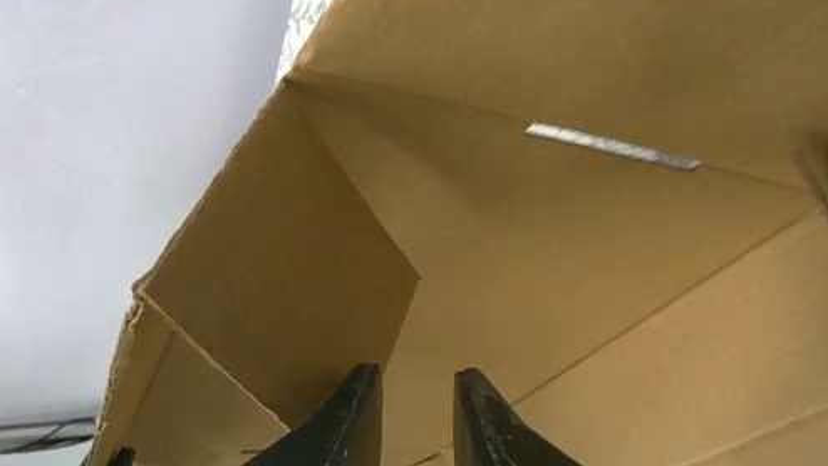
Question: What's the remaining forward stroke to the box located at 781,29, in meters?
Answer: 0.056 m

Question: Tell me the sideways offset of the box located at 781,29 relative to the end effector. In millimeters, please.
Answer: 76 mm to the right

